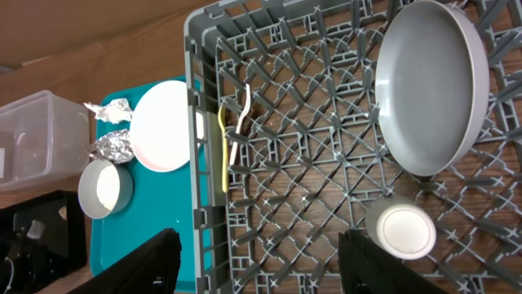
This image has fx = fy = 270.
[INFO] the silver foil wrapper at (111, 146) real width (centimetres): 8.2
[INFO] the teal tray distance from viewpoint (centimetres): 53.0
